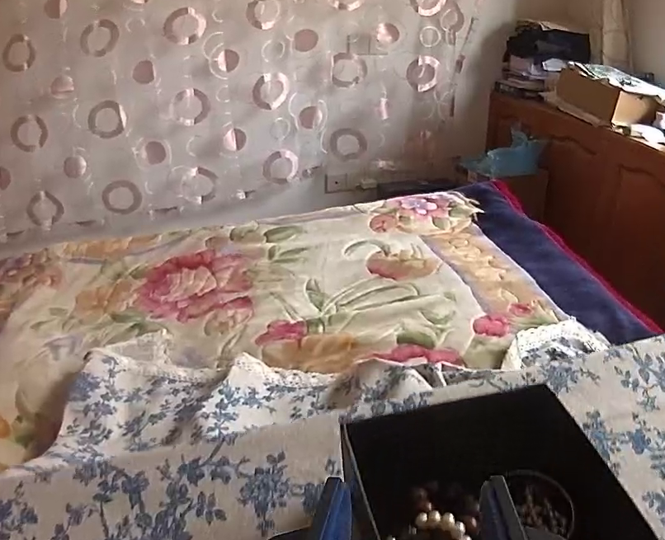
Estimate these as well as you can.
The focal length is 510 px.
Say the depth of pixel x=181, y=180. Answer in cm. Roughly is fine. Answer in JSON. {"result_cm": 197}
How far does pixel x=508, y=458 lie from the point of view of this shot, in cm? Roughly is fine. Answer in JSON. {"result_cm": 28}
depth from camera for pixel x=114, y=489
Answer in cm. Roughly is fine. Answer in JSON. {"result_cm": 29}
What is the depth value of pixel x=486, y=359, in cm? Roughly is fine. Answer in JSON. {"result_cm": 82}
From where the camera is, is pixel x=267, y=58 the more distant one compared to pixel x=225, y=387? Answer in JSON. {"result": true}
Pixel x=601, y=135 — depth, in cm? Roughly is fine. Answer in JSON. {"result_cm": 155}
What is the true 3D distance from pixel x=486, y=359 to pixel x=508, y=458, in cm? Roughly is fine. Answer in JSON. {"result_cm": 56}
